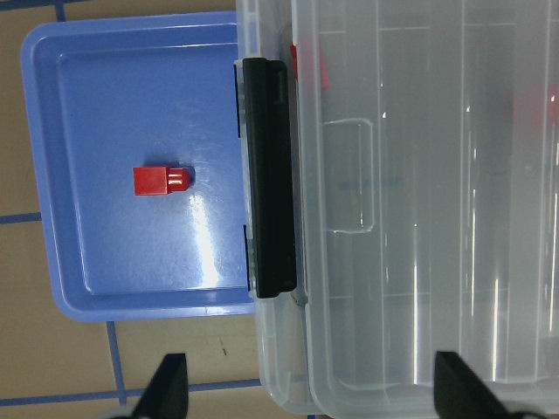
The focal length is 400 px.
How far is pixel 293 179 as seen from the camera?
31.6 centimetres

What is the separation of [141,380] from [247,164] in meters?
0.356

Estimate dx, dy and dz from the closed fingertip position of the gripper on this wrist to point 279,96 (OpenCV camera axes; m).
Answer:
(-0.014, -0.143, 0.141)

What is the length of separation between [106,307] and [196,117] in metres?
0.245

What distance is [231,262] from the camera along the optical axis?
0.486 m

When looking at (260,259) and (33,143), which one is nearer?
(260,259)

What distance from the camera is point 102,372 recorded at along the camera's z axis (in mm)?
508

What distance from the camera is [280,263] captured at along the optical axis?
311 mm

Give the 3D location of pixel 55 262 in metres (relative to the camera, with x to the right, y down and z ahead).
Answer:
(-0.261, 0.061, 0.461)

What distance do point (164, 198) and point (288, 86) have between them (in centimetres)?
22.3

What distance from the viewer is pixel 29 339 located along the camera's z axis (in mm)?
503

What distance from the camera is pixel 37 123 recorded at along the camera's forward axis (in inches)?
17.34

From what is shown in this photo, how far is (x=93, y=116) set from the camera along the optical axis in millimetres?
463

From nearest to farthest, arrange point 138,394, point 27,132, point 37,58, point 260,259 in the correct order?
point 260,259 < point 37,58 < point 27,132 < point 138,394

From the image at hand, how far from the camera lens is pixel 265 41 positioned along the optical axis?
30.5cm

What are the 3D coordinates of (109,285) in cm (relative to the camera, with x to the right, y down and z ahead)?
(-21.1, 9.4, 49.1)

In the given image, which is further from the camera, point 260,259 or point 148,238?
point 148,238

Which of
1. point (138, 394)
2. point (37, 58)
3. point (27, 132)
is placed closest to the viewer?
point (37, 58)

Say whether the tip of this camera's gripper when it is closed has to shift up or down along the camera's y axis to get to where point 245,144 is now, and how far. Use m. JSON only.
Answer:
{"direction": "up", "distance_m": 0.107}

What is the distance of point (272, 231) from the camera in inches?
12.07

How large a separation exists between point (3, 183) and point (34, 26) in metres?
0.184

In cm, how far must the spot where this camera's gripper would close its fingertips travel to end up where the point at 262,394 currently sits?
39.3

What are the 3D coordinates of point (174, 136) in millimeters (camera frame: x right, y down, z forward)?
(-125, -83, 465)

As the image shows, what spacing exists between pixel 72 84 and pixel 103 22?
0.082m

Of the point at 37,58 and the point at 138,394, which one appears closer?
the point at 37,58

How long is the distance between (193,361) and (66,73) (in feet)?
1.221
